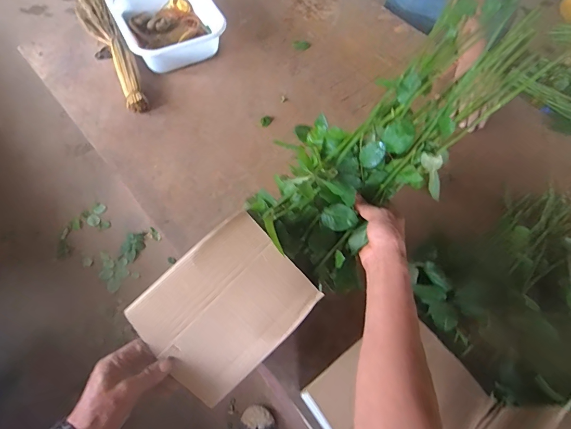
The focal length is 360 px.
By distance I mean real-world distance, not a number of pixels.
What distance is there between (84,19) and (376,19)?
798 millimetres

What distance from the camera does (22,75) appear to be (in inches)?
73.60

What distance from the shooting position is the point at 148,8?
0.96 metres

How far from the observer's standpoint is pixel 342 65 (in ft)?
3.09

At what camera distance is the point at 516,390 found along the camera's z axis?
0.53 metres

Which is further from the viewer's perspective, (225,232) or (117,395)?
(225,232)

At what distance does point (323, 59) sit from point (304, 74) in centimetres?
8.0

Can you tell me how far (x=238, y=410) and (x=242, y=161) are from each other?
0.90 metres

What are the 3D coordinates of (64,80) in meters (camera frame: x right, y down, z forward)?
(-0.551, -0.335, 0.882)

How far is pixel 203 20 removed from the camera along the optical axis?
97.4 centimetres

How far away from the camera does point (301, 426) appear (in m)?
1.16

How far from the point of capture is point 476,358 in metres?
0.55

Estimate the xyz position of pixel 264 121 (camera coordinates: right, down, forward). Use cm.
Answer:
(-5.0, -22.2, 84.3)

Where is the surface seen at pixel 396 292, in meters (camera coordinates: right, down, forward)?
(0.134, 0.093, 0.440)

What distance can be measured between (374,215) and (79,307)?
1294 millimetres

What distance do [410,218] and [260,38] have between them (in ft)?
2.06

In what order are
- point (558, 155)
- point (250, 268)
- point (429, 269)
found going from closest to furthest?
point (250, 268) → point (429, 269) → point (558, 155)

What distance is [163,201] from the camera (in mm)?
765

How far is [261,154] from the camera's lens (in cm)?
81.4

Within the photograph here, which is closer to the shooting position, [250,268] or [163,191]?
[250,268]

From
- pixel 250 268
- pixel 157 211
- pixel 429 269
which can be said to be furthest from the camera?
pixel 157 211

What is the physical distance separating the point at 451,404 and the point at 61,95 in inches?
40.10

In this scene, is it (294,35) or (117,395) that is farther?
(294,35)
